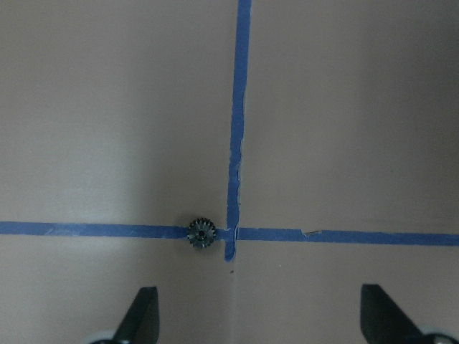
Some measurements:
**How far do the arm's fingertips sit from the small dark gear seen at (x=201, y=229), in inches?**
Around 3.9 inches

